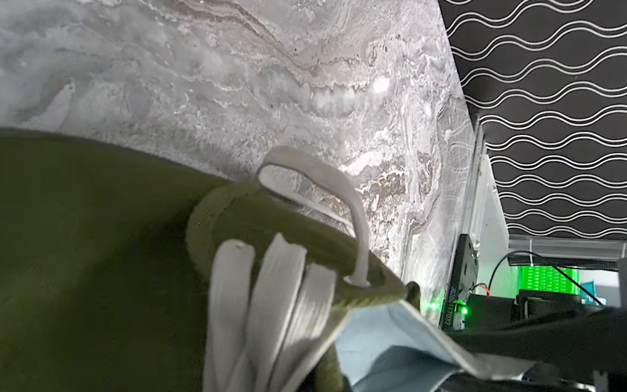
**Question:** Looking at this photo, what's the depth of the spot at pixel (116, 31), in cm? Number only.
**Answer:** 14.1

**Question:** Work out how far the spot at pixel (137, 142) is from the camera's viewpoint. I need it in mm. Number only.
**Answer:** 146

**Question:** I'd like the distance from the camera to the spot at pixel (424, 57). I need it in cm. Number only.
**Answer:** 39.1

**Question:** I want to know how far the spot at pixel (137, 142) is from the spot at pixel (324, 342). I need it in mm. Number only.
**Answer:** 104

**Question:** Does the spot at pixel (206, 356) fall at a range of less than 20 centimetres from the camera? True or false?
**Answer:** True.

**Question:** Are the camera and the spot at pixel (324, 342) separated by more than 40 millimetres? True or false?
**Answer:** True.

